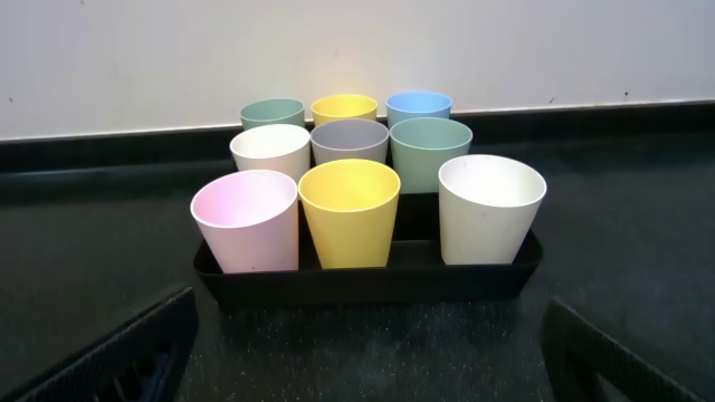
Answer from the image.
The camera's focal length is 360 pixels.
Q: Can I get the width of the pink cup at <244, 206>, in millimeters? A rough figure will do. Answer in a sentence.
A: That'd be about 67 millimeters.
Q: the yellow cup at <349, 188>, width
Use millimeters. A rough figure will do. Tell me briefly.
A: roughly 65 millimeters
Q: What gripper opening do I need for the white cup at <493, 189>, in millimeters? A rough figure will do. Tell me briefly.
A: Just about 65 millimeters.
